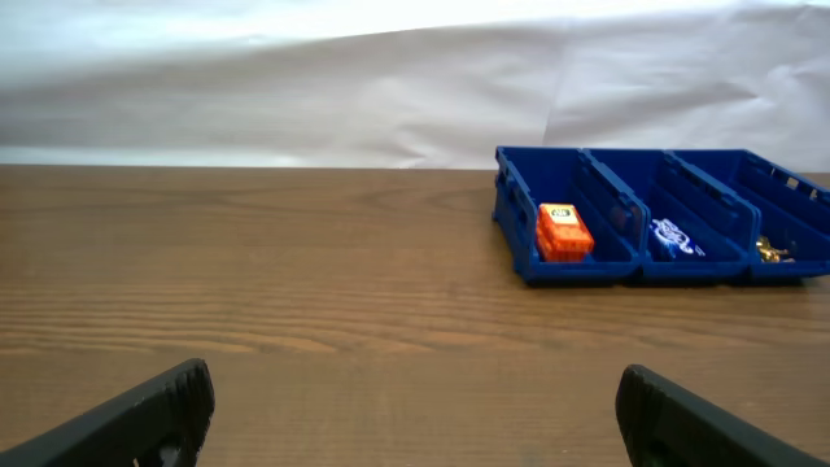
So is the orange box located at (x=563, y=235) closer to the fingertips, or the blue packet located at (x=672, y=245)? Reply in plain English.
Of the orange box located at (x=563, y=235) and the blue packet located at (x=672, y=245), the one the claw is nearest to is the orange box.
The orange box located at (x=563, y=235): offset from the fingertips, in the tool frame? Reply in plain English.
The hand-frame displacement from the fingertips to the orange box located at (x=563, y=235) is 12.7 cm right, 10.0 cm down and 28.4 cm forward.
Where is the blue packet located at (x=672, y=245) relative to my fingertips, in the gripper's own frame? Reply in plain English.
The hand-frame displacement from the fingertips to the blue packet located at (x=672, y=245) is 23.1 cm right, 11.0 cm down and 28.9 cm forward.
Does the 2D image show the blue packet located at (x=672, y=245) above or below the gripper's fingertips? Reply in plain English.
In the 2D image, the blue packet located at (x=672, y=245) is above the gripper's fingertips.
